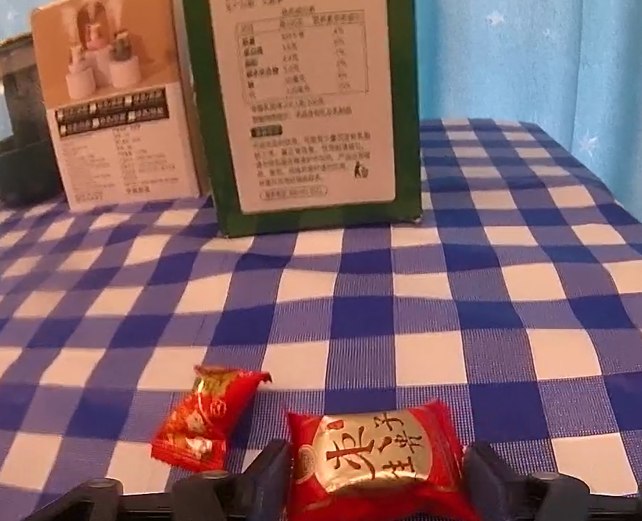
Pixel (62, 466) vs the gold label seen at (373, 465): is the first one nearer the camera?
Nope.

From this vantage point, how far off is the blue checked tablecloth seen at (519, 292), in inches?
Roughly 9.3 in from the viewpoint.

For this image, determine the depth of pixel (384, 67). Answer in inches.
About 10.6 in.

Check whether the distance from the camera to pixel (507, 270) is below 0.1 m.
Nope.

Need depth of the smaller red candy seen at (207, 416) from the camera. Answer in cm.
I'd say 17.6 cm.

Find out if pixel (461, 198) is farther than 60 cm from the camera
Nope.

